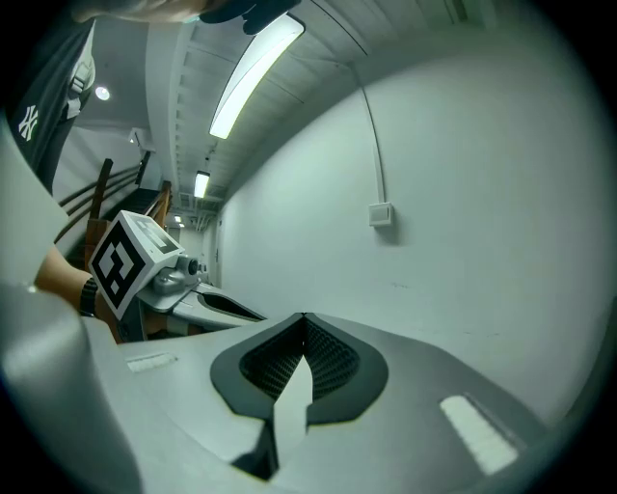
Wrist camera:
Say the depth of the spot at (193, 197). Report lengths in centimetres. 300.6 cm
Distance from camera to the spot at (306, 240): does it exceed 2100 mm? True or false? False
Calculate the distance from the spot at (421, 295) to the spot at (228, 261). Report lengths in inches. 102.3 in
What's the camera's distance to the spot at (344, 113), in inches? 26.9 in
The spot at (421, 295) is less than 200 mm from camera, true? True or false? False
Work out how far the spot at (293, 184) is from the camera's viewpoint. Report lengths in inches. 39.5 in
